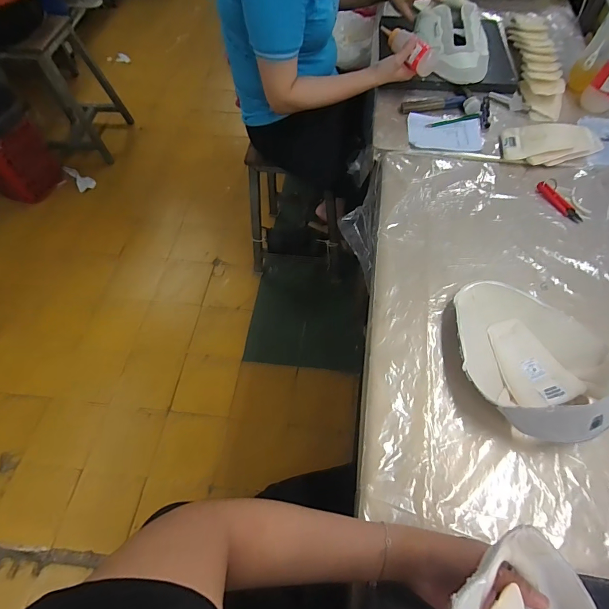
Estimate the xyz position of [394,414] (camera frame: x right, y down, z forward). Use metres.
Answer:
(0.120, 0.145, 0.481)

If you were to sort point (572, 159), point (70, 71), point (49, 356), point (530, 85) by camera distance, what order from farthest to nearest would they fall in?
point (70, 71) → point (49, 356) → point (530, 85) → point (572, 159)

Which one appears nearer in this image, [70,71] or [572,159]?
[572,159]

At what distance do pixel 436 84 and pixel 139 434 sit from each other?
49.72 inches

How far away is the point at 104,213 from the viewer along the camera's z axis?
1670 mm

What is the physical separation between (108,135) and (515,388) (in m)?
2.106

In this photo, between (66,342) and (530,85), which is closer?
(530,85)

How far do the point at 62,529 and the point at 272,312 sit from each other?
0.874 m

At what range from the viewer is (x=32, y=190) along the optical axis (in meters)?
1.669

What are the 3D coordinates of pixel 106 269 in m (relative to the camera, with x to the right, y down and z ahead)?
(-0.764, -0.135, 1.503)

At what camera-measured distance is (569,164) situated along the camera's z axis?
2.296 ft

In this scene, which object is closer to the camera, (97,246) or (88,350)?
(88,350)

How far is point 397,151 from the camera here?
0.734m

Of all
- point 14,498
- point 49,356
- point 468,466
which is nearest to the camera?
point 468,466

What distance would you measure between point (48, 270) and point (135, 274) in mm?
297

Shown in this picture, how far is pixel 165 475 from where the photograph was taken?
1134 millimetres

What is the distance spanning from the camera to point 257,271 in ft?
4.779

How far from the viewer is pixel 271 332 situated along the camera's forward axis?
4.408 feet

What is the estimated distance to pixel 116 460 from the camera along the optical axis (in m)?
1.156

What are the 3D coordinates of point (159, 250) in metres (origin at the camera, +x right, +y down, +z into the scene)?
(-0.589, -0.219, 1.574)

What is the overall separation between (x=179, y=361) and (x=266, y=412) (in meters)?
0.357

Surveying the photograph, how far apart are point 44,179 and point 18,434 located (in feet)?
3.590

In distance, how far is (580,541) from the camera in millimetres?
399
